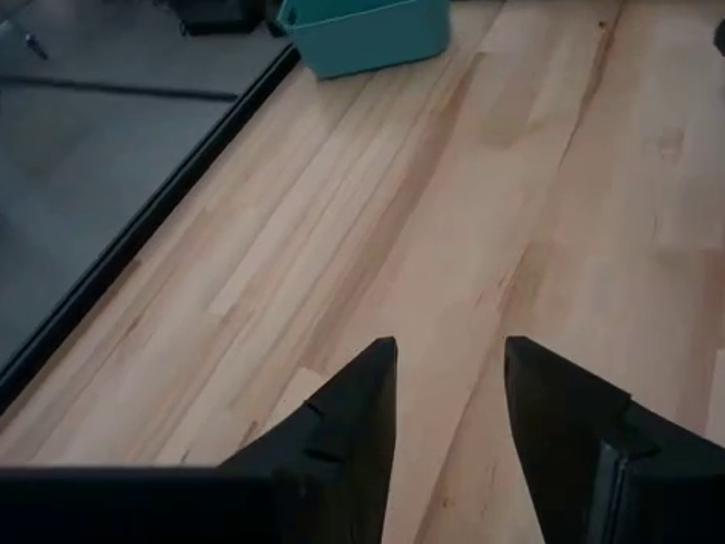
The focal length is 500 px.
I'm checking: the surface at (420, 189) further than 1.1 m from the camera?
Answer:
No.
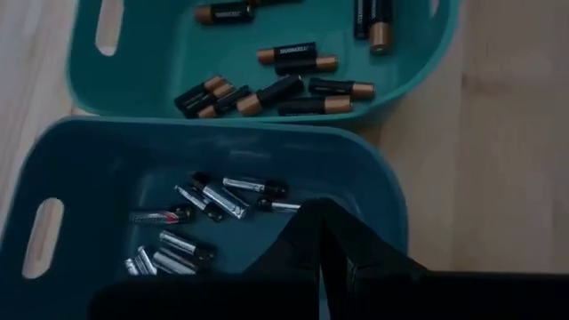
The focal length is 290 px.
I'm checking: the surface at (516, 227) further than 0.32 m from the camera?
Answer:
No.
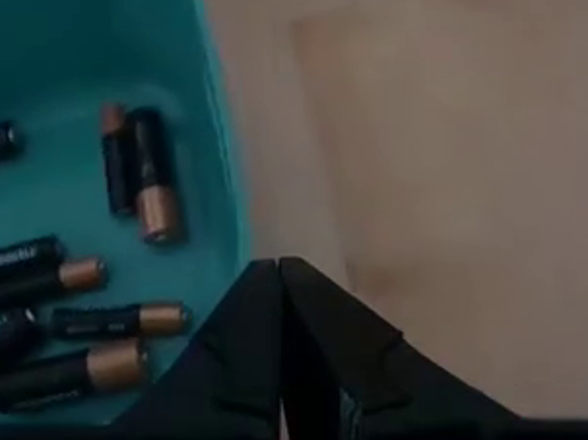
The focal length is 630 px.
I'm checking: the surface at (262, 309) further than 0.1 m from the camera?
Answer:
No.
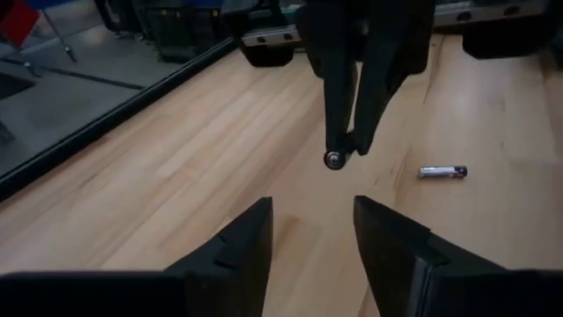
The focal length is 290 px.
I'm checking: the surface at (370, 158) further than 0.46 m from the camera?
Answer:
No.
